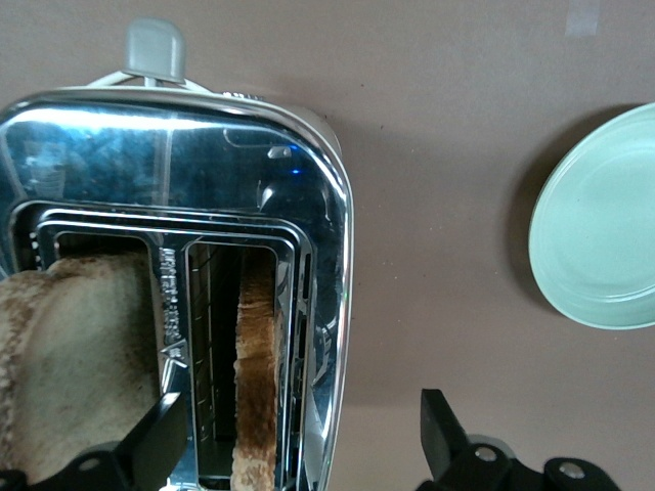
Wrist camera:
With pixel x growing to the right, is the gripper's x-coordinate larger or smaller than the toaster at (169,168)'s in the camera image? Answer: larger
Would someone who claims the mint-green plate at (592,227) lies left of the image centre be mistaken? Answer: yes
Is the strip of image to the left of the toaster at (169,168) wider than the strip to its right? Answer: no
